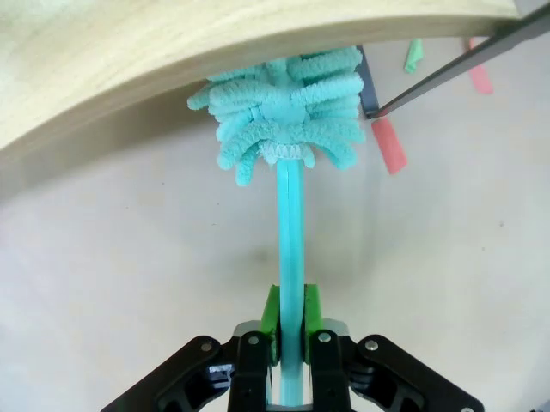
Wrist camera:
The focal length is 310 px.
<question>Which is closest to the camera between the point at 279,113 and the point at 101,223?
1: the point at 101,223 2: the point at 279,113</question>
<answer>2</answer>
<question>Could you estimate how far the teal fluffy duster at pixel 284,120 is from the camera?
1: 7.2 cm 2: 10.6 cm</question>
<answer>2</answer>
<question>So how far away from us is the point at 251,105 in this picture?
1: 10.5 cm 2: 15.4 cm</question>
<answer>1</answer>
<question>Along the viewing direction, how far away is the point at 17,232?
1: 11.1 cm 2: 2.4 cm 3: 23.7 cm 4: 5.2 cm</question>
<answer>3</answer>
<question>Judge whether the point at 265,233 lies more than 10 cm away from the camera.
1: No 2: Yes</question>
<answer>2</answer>
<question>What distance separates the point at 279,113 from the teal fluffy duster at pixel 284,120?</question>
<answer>0.3 cm</answer>
